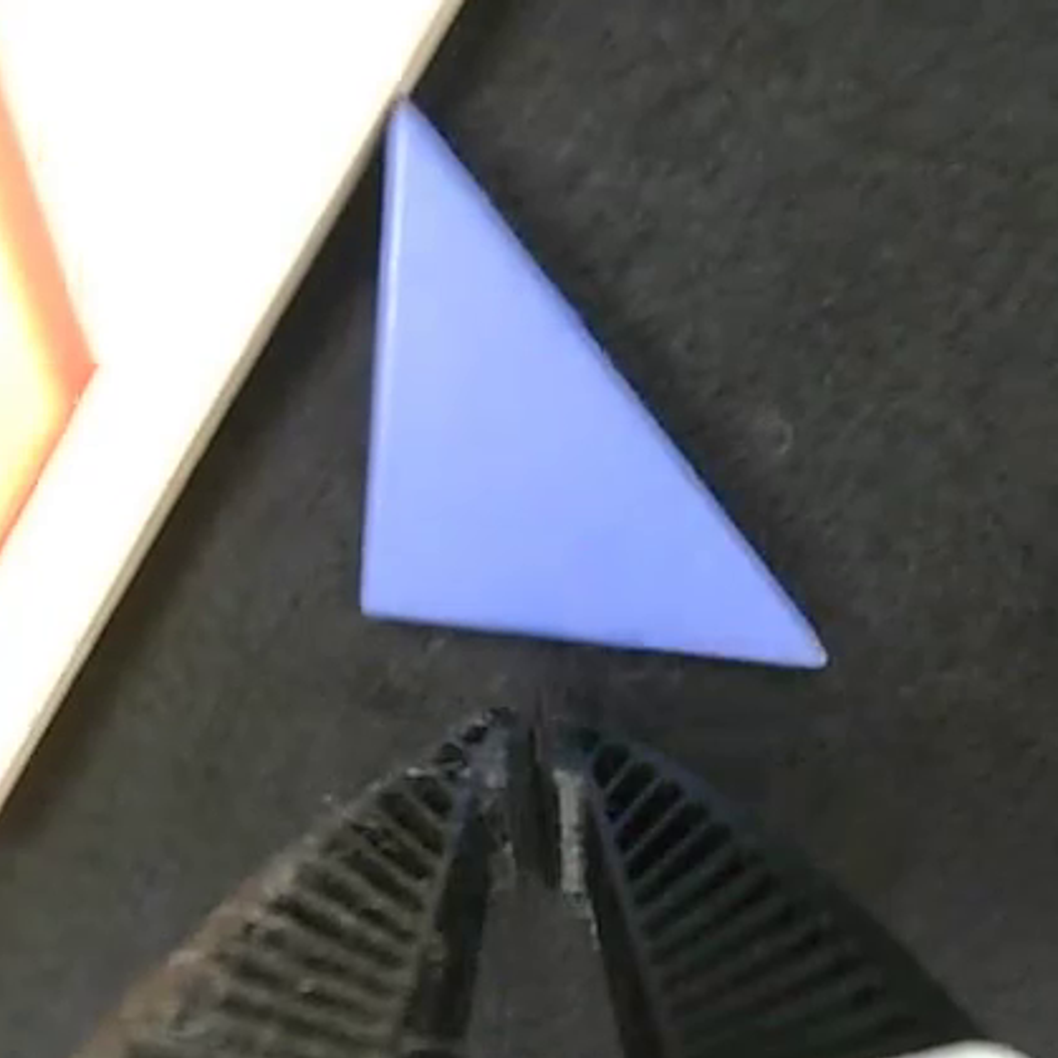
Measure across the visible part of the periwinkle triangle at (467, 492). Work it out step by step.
Physical span ≈ 3.6 cm
Edge pixels: (362, 572), (622, 376)
Span in pixels = √((622 - 362)² + (572 - 376)²) = 326 px
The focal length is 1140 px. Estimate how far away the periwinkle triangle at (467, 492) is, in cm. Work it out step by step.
Depth = focal length × physical span / span in pixels = 1140 × 3.6 / 326 = 12.6 cm
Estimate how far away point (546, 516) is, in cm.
12.5
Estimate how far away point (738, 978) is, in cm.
9.0
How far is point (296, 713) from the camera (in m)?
0.137
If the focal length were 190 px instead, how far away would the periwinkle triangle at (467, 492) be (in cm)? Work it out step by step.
Depth = focal length × physical span / span in pixels = 190 × 3.6 / 326 = 2.1 cm
